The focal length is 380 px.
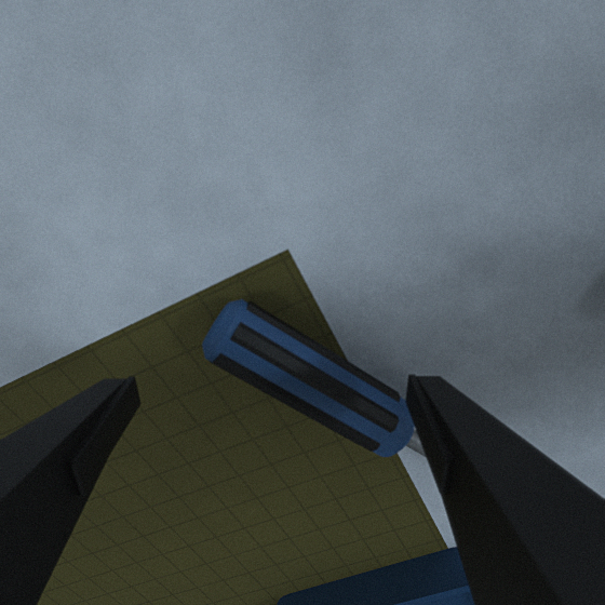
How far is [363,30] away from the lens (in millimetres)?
98

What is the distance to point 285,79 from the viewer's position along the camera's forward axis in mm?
103

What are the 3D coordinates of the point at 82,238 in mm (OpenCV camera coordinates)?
(-71, -21, 123)

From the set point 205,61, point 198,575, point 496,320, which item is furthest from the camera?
point 198,575

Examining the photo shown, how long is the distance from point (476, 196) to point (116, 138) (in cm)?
10.7

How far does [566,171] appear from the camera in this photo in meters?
0.113

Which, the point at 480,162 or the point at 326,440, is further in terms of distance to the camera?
the point at 326,440

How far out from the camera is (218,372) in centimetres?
14.5

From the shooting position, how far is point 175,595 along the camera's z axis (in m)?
0.211

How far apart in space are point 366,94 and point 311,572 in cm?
21.8

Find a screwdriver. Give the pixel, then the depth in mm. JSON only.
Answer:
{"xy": [309, 378], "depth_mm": 119}

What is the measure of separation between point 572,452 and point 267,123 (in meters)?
0.175

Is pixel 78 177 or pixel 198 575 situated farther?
pixel 198 575

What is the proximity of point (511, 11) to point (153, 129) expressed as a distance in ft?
0.322

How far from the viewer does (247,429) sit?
0.517ft

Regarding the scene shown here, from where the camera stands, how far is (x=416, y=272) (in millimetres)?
127

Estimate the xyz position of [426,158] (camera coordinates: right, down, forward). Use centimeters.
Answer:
(3.6, -4.2, 11.2)

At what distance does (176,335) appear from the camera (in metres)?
0.138
